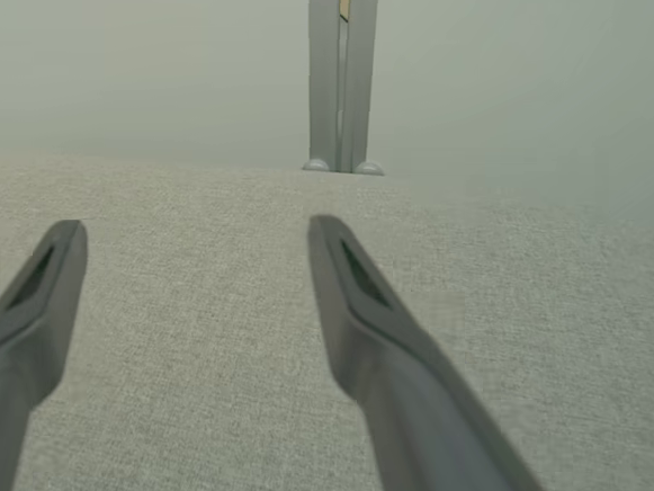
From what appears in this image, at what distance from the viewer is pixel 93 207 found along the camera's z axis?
390 mm

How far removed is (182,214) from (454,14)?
428 mm

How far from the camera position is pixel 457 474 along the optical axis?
69 millimetres

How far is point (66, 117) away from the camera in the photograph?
31.19 inches

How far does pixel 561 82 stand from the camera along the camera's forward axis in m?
0.677

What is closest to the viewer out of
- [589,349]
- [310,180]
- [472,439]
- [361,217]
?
[472,439]

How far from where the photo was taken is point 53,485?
0.700 feet

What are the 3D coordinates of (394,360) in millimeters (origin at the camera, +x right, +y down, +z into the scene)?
(9, 15, 82)

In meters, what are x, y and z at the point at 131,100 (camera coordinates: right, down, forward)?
(-0.279, -0.210, 0.761)

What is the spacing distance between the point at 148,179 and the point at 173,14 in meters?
0.353

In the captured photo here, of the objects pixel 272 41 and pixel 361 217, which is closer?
pixel 361 217

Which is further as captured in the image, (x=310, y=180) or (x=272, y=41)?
(x=272, y=41)

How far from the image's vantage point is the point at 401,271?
33.8cm

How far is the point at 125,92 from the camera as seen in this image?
2.472 ft

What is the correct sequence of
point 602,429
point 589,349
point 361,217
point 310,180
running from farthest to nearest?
point 310,180 > point 361,217 > point 589,349 > point 602,429

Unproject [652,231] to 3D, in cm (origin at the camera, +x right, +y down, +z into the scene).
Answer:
(19.4, -1.1, 40.0)

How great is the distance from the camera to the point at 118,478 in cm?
21.9

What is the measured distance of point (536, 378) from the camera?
0.280 metres

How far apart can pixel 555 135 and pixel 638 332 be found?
0.447m

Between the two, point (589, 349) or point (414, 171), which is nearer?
point (589, 349)

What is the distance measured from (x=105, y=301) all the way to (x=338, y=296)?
24.2 centimetres

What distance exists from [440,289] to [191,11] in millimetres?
529

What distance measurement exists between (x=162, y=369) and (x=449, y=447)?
0.215 meters
